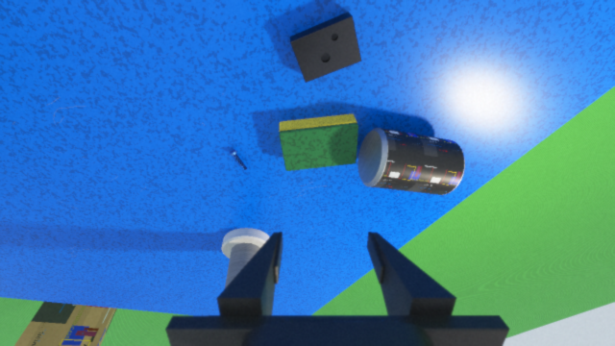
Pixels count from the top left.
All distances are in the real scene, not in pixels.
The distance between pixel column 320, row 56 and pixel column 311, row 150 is 4.3 inches.
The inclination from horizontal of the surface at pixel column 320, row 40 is 0°.
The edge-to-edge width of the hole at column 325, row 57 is 0.4 inches.
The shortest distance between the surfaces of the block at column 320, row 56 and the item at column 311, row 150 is 2.1 inches.
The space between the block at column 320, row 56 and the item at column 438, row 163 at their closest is 3.3 inches.
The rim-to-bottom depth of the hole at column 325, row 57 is 0.2 inches.
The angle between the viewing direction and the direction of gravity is 42°.
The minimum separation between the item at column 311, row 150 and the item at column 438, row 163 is 0.3 inches.
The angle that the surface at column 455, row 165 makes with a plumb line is 48°.
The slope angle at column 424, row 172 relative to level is 21°.
